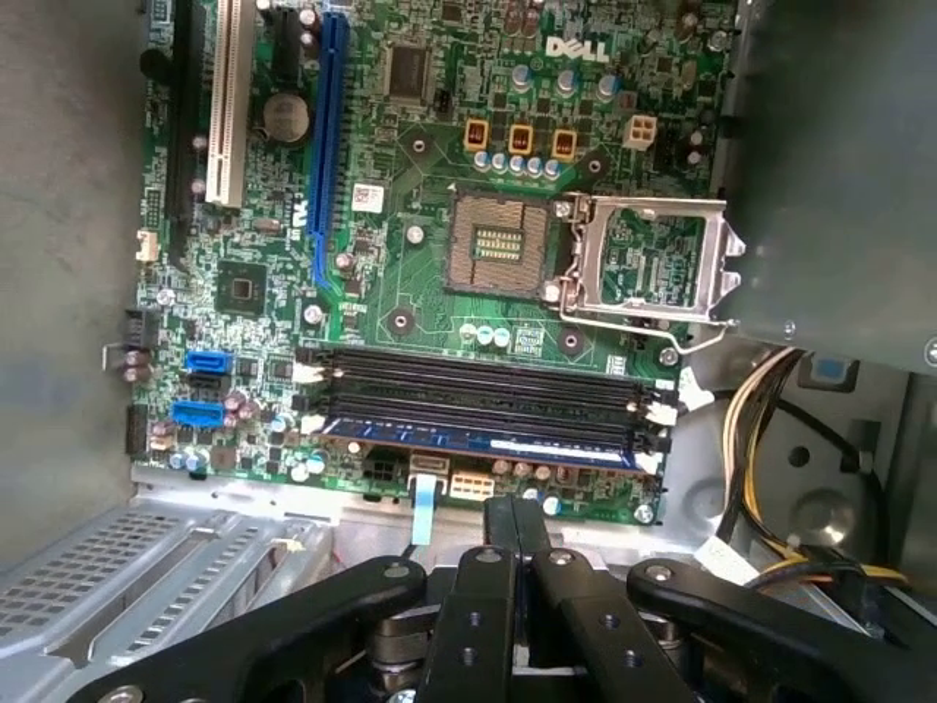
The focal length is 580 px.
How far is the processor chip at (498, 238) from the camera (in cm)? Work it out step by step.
Actual span: about 4.2 cm
Edges: (492, 295), (503, 196)
Span in the image = sqrt((503 - 492)^2 + (295 - 196)^2) = 100 px
Distance = focal length * actual span / span in the image = 580 * 4.2 / 100 = 24.4 cm
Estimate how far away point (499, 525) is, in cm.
14.7
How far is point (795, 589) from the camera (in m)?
0.225
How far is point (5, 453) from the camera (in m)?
0.199
